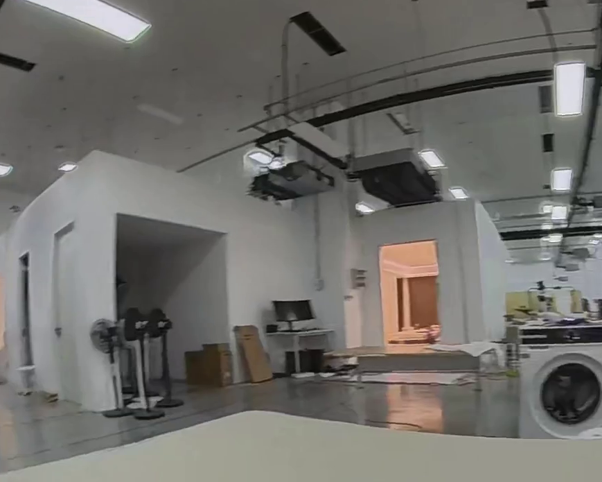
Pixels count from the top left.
[request] What depth does the camera see the spot at (260, 365) at? Reply in plain English.
[reply] Roughly 5.95 m from the viewpoint.
[request] Next, the distance between the spot at (426, 190) and the spot at (66, 300). Reply in plain English.
[reply] Roughly 5.99 m.
[request] The spot at (365, 313) — depth? Reply in plain English.
[reply] Depth: 7.49 m.
[request] Compared with the spot at (286, 380), is the spot at (589, 451) closer to the camera?
[reply] Yes.
[request] In this picture, how far from the camera is the spot at (66, 300)? Reply in plain English.
[reply] Roughly 4.71 m.
[request] Is the spot at (540, 346) farther from the camera than the spot at (426, 190)?
[reply] No.
[request] Estimate, in the real 3D scene, the distance from the spot at (365, 313) to the spot at (589, 451). Reply in plain English.
[reply] Around 6.91 m.
